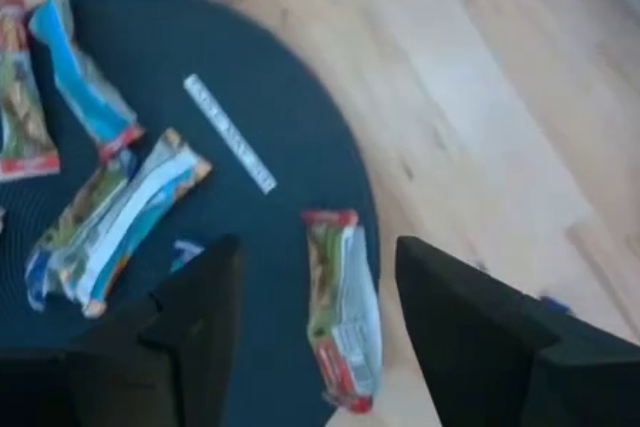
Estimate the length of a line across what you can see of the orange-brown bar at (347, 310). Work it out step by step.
Physical size: about 4.2 cm
Edges: (309, 312), (379, 309)
Apparent size = sqrt((379 - 309)^2 + (312 - 309)^2) = 70 px
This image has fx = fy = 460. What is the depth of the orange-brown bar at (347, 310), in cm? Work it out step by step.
Distance from the camera = focal length * physical size / apparent size = 460 * 4.2 / 70 = 27.6 cm
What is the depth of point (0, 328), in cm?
34.8
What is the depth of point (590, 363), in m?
0.050
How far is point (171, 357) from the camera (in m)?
0.057
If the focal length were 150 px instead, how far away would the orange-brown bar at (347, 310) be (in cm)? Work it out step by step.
Distance from the camera = focal length * physical size / apparent size = 150 * 4.2 / 70 = 9.0 cm
